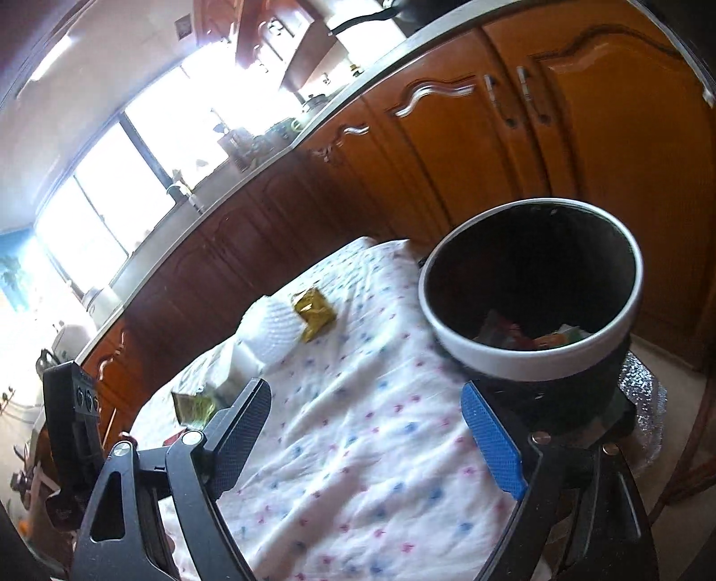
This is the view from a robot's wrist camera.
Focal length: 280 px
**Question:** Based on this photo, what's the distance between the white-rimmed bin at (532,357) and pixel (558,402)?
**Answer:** My estimate is 5.6 cm.

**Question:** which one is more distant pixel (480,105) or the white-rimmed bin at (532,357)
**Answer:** Pixel (480,105), it's more distant.

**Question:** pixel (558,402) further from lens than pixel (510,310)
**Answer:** nope

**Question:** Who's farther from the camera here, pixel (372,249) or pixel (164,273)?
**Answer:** The farther one is pixel (164,273).

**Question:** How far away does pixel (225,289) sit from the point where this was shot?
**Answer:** 146.5 cm or so.

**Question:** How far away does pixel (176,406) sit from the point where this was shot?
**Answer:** 29.4 cm, roughly.

